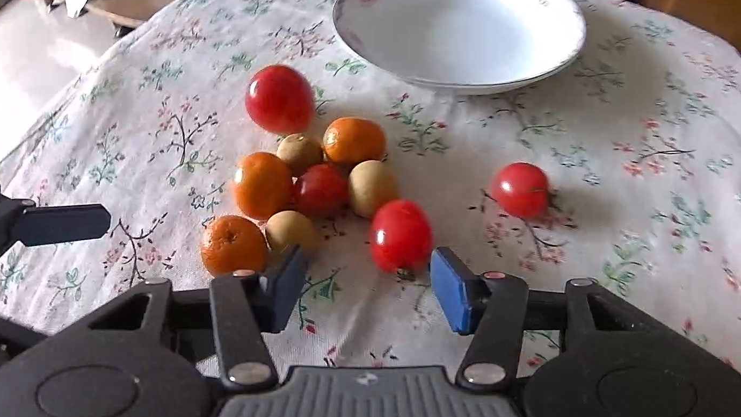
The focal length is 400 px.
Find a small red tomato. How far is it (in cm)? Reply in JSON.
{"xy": [400, 236], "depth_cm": 17.0}
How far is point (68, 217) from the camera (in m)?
0.153
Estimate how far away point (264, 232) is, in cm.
20.5
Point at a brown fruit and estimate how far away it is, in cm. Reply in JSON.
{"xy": [298, 151], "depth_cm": 21.0}
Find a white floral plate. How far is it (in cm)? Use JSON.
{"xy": [465, 25], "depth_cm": 29.3}
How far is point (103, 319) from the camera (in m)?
0.064
